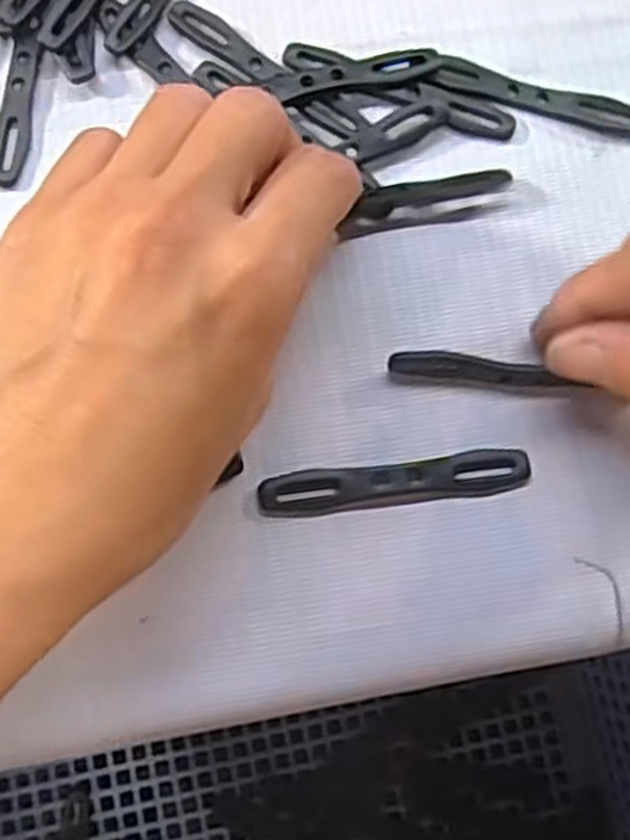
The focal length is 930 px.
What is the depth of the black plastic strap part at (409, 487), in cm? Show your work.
Opposite edges: (256, 499), (530, 468)
Real size ≈ 7.1 cm
Size in pixels = sqrt((530 - 256)^2 + (499 - 468)^2) = 276 px
Distance from the camera = focal length * real size / size in pixels = 930 * 7.1 / 276 = 23.9 cm
